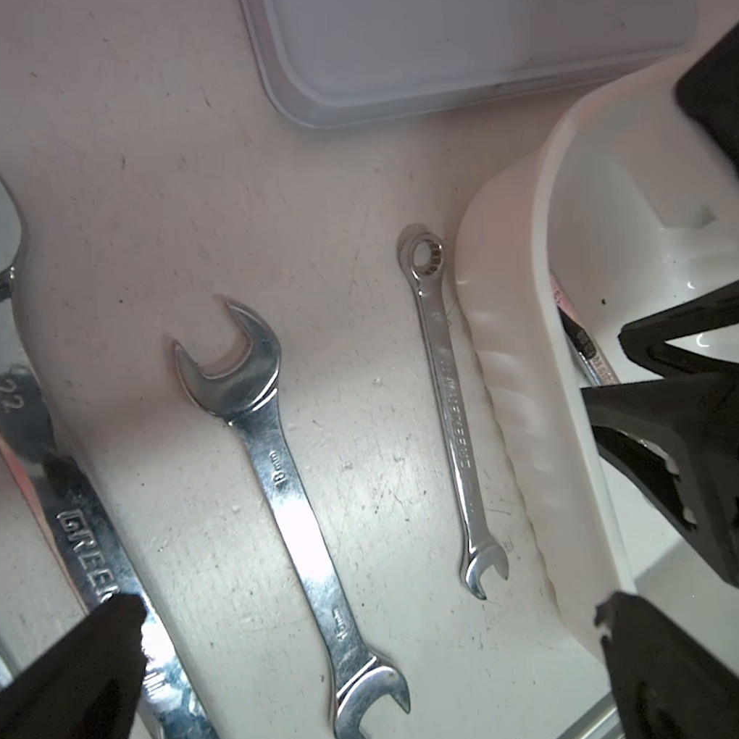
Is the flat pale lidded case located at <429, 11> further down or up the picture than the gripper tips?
Up.
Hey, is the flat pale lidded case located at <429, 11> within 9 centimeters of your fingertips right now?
No.
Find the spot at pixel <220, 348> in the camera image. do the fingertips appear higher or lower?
Lower.
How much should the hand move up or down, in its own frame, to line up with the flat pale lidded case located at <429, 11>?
Up by 11.0 centimeters.
